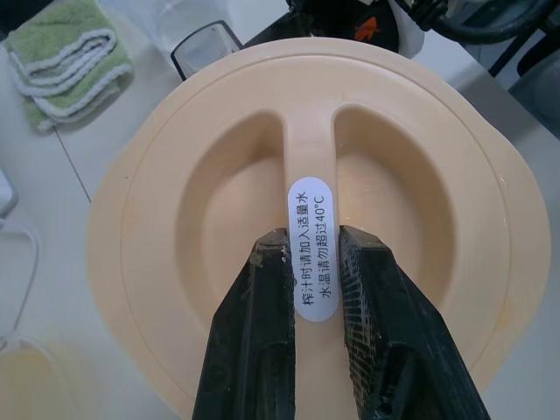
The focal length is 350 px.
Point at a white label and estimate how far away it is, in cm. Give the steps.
Pixel: (310, 196)
Edges: (308, 177), (319, 321)
Size in the image = sqrt((319 - 308)^2 + (321 - 177)^2) = 144 px
Actual size ≈ 4.2 cm
Distance = focal length * actual size / size in the image = 350 * 4.2 / 144 = 10.2 cm
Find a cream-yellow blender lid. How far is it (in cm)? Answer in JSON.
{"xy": [292, 87], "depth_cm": 11.2}
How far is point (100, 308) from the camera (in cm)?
10.2
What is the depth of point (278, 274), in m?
0.07
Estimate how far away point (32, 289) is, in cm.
35.7
